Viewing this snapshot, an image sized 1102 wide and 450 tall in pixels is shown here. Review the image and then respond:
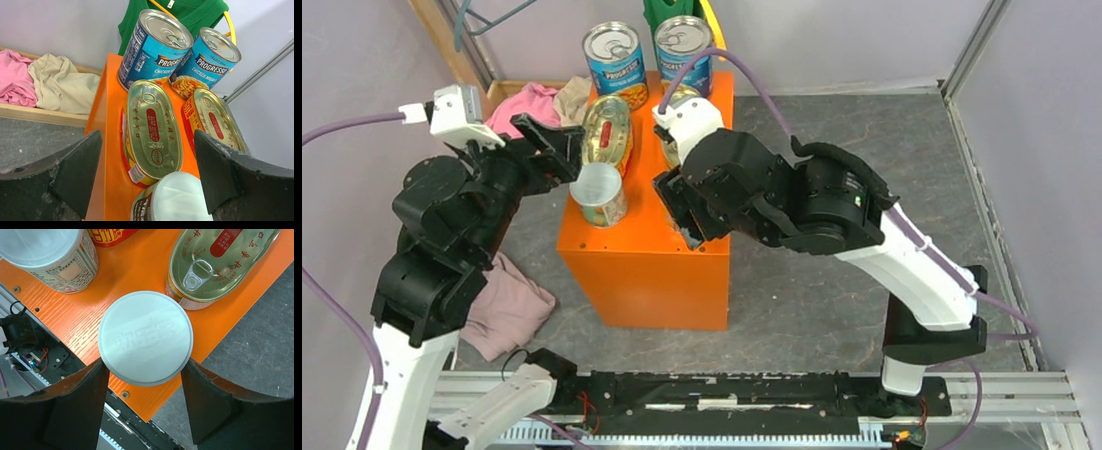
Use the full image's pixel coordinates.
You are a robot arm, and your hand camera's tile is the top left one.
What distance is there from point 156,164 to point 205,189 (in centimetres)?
9.0

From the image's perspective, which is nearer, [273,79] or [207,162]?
[207,162]

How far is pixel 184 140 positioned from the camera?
0.291 metres

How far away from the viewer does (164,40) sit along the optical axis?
0.229 m

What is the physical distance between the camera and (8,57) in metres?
0.567

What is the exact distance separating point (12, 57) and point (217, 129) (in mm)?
661

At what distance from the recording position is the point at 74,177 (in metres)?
0.096

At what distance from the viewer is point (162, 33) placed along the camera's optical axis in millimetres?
240

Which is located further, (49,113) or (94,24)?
(94,24)

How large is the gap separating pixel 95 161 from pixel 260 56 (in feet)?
3.145

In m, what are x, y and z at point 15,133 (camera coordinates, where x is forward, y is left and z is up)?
(0.517, 0.377, -0.065)

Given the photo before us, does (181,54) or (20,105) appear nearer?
(181,54)

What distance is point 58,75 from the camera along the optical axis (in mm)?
602

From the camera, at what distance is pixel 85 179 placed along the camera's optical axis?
4.37 inches

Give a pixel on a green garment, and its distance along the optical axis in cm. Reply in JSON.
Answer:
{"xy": [184, 10], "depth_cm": 39.6}

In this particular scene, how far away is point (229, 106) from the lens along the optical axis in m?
1.089

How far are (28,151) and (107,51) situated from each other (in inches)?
16.30

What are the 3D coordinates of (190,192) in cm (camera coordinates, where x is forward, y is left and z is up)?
(16.6, -4.0, -7.5)
